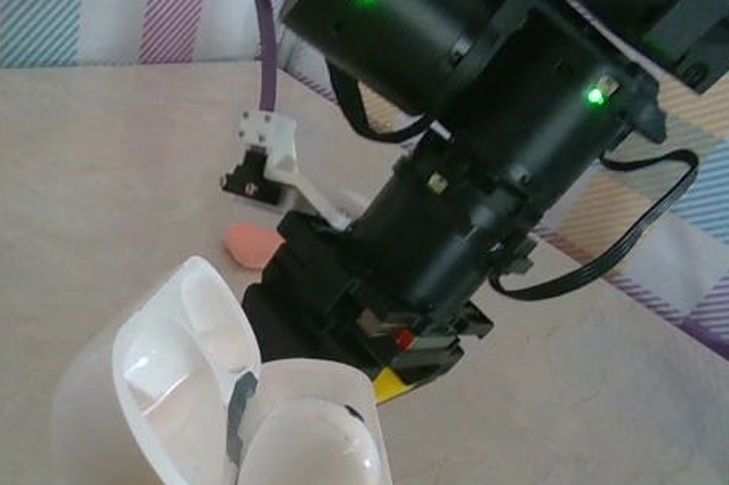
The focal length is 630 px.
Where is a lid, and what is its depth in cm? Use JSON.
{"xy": [147, 402], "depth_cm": 7.0}
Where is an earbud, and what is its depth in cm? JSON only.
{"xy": [310, 469], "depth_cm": 6.9}
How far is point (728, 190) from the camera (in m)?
0.65
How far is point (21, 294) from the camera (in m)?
0.38
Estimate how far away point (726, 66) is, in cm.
18.6
